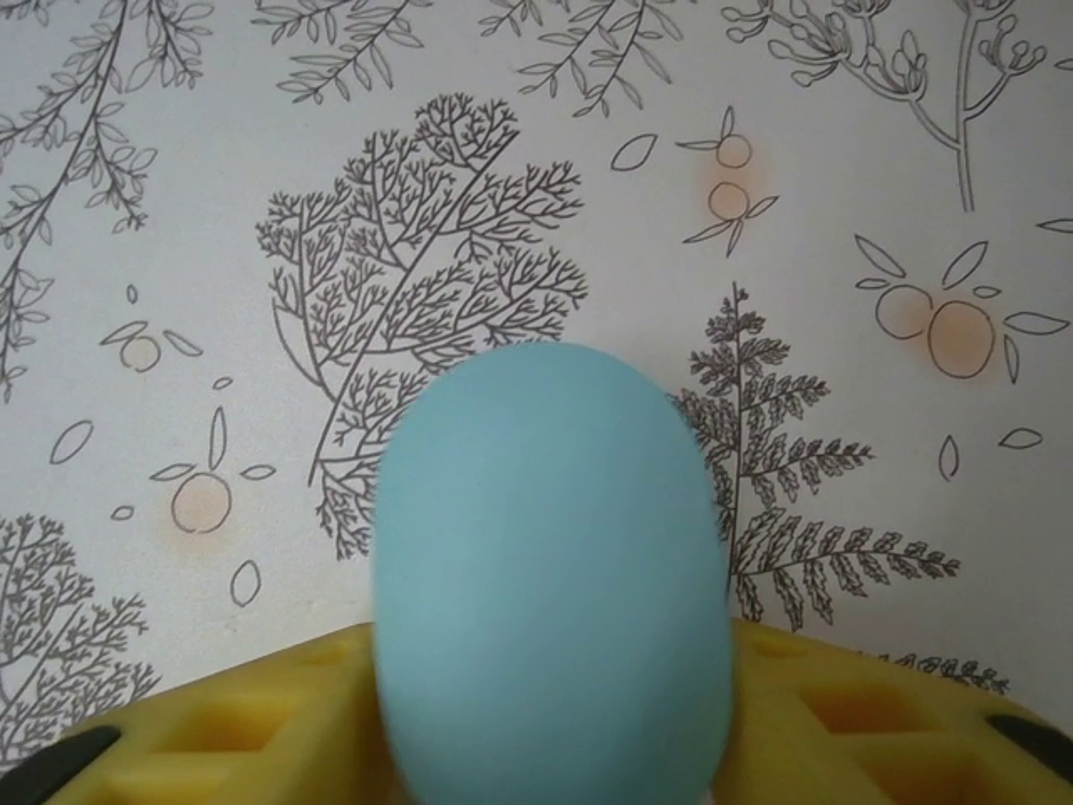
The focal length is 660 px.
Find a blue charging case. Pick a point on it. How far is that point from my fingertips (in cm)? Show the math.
Where the fingertips would meet: at (549, 651), depth ≈ 9.3 cm
Blue charging case: at (550, 554), depth ≈ 7.2 cm
Forward = object depth - fingertip depth = 7.2 - 9.3 = -2.1 cm
Right of the fingertips ≈ 0.0 cm
Down from the fingertips ≈ -1.9 cm
Total distance = √(forward² + right² + down²) = √((-2.1)² + 0.0² + (-1.9)²) = 2.8 cm
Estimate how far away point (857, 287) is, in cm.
10.6
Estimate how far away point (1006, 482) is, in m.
0.101
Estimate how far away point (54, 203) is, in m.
0.105
